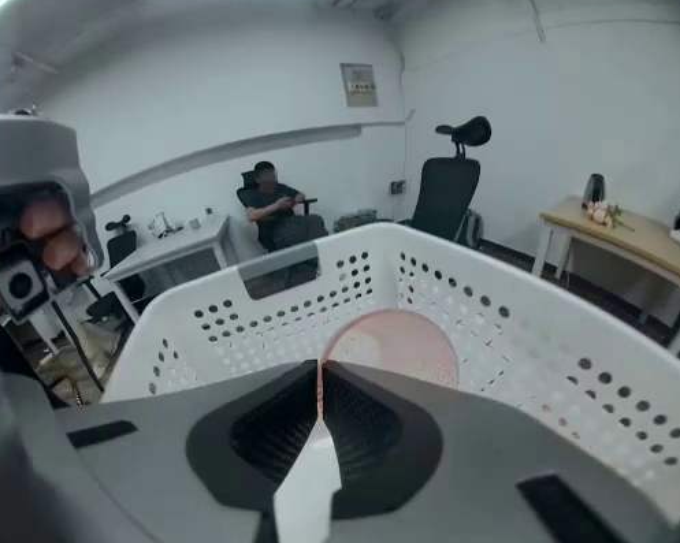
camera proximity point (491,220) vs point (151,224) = point (151,224)
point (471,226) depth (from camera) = 2.06 metres
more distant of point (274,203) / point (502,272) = point (274,203)
